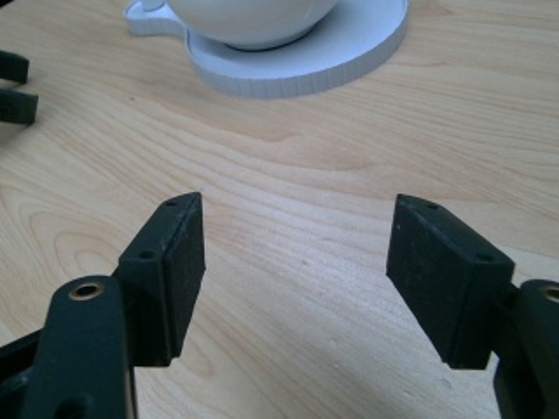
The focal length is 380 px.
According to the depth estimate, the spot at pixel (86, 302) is 6 centimetres from the camera.
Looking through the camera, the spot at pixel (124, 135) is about 25 centimetres away.
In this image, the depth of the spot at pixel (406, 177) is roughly 19 centimetres.
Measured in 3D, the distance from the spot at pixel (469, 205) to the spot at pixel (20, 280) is 23 centimetres.
